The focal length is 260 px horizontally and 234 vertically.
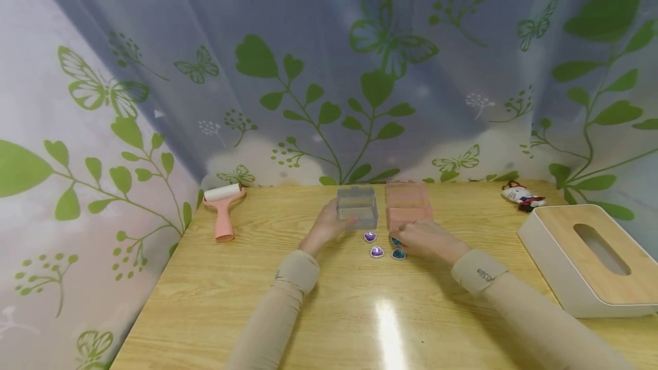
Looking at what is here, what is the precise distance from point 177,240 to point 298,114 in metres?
0.484

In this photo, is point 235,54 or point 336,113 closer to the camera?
point 235,54

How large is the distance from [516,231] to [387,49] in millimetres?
523

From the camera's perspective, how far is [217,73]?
0.514 m

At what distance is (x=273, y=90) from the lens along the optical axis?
20.83 inches

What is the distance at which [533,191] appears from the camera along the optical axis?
0.670m

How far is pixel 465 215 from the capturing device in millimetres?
648

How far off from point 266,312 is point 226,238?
0.308m

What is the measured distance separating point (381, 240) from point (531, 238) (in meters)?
0.310

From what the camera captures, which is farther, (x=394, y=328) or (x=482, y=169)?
(x=482, y=169)

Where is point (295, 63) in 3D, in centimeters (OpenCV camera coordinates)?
(-6.2, -25.1, 48.1)

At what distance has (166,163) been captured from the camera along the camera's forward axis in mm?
657

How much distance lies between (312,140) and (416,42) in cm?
30.3

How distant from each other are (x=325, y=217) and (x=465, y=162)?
39.3 centimetres

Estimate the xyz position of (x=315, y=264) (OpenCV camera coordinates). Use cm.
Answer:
(-2.6, 16.4, 48.3)

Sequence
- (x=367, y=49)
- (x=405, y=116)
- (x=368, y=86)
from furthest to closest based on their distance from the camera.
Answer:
(x=405, y=116), (x=368, y=86), (x=367, y=49)

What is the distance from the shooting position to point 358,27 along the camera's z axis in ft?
1.412

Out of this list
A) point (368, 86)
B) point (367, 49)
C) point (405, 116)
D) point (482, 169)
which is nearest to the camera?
point (367, 49)

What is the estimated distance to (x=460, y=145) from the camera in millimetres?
621

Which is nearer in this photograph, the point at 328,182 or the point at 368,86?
the point at 368,86

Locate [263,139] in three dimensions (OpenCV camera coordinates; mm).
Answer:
(-162, -127, 642)

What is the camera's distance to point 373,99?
52.3 cm

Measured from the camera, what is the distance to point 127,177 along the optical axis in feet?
1.770
